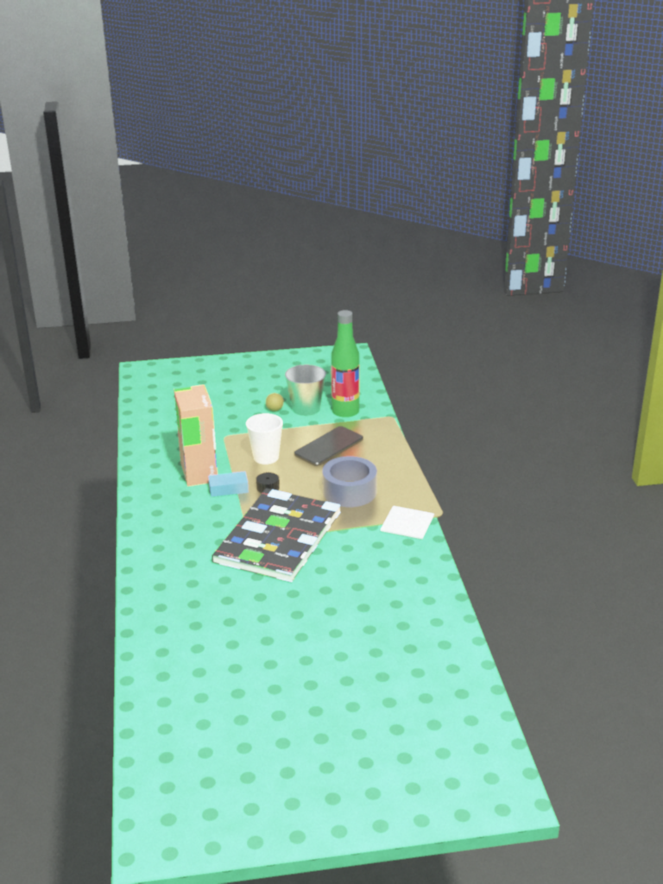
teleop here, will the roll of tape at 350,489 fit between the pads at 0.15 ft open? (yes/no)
no
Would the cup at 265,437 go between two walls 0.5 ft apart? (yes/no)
yes
